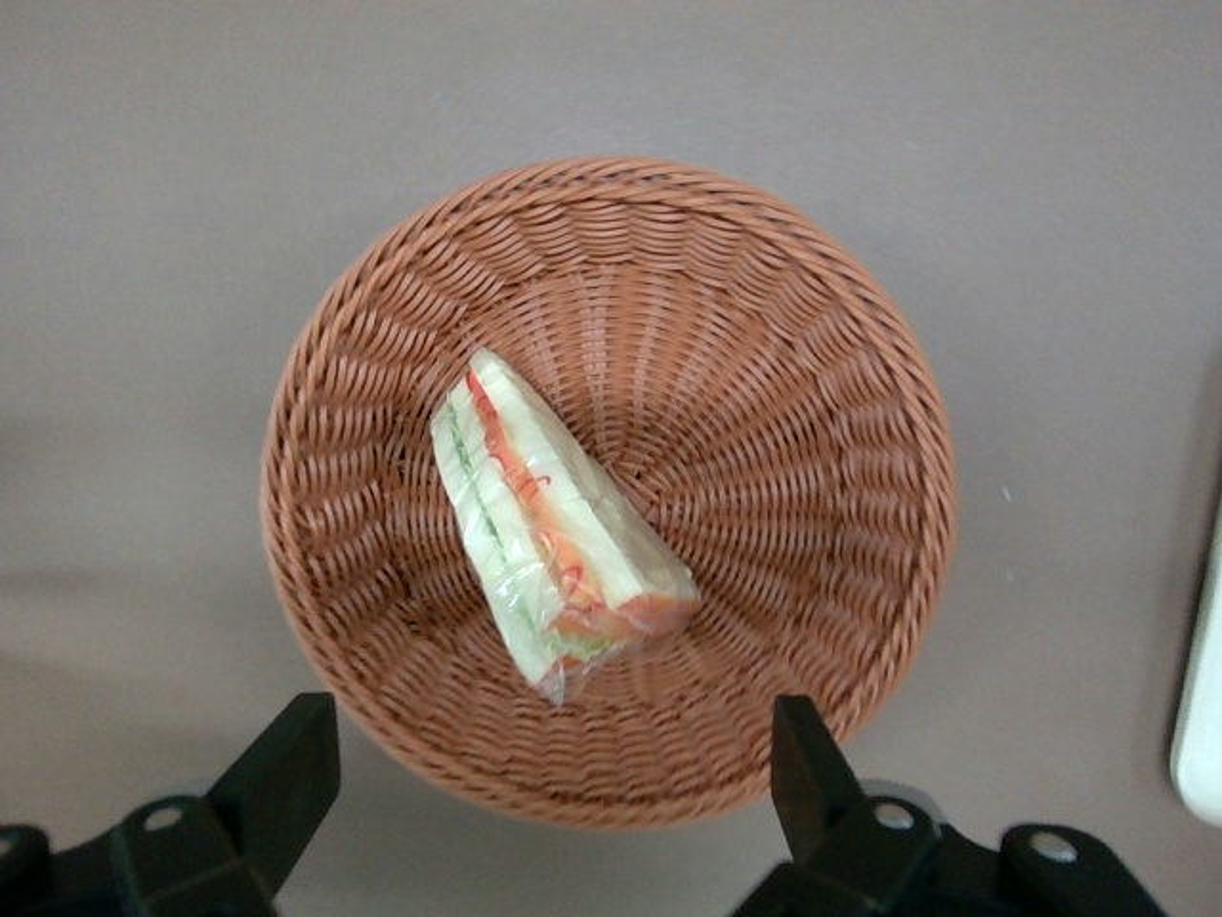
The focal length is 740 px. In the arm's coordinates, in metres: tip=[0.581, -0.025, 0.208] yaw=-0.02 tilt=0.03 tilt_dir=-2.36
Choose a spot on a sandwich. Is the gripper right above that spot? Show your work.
Sandwich: at (550, 537)
Where the gripper would land: (583, 576)
Offset right in the image ≈ -0.012 m
Offset up in the image ≈ 0.010 m
Image right, in the arm's axes = (cos(yaw), sin(yaw)) = (cos(-0.02), sin(-0.02)) = (1.000, -0.020)
Image up, in the arm's axes = (-sin(yaw), cos(yaw)) = (0.020, 1.000)
Move = offset right × image right + offset up × image up = -0.012 × (1.000, -0.020) + 0.010 × (0.020, 1.000) = (-0.012, 0.010) m
New position = tip + move = (0.581, -0.025) + (-0.012, 0.010) = (0.569, -0.015) m
Length of the move = √((-0.012)² + 0.010²) = 0.016 m
Lined up (within 0.02 m)? 0.016 < 0.02, so yes
